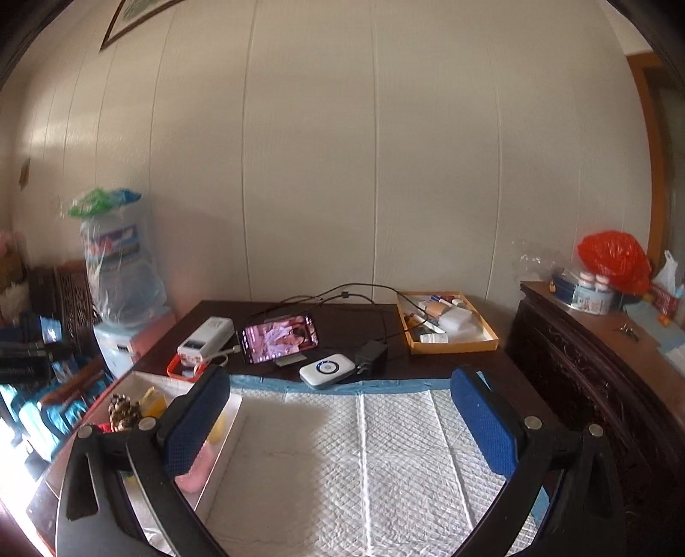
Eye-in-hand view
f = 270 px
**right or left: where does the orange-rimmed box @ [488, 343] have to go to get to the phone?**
left

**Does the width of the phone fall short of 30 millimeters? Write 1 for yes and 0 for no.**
0

